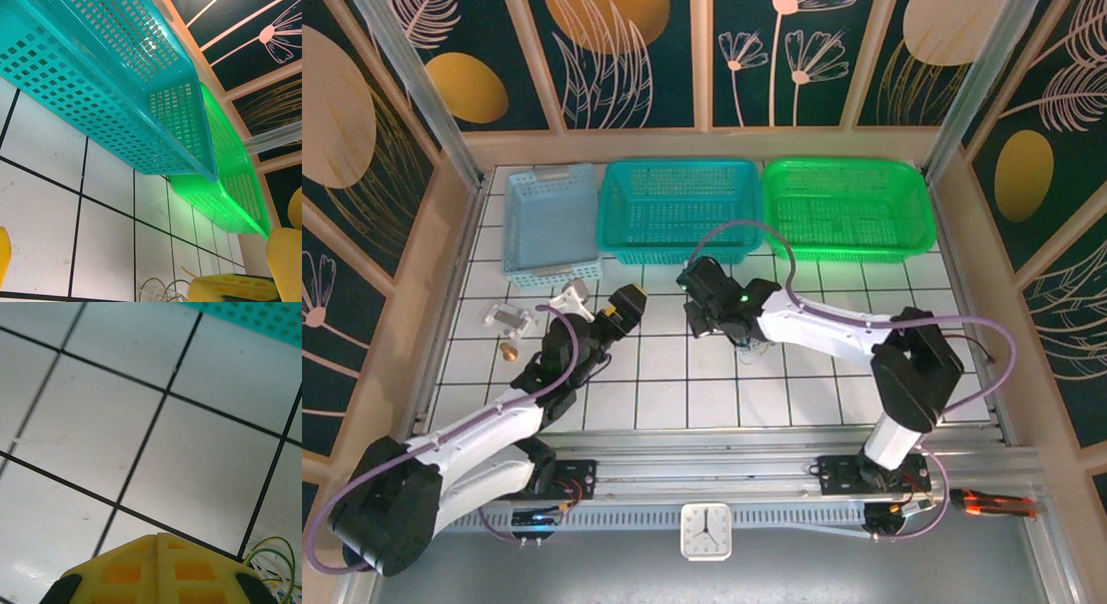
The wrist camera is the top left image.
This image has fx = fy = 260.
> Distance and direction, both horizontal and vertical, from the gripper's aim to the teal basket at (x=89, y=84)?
Slide 1.6 inches to the left and 0.7 inches up.
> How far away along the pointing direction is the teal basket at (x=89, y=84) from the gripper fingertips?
I'd say 6.3 inches.
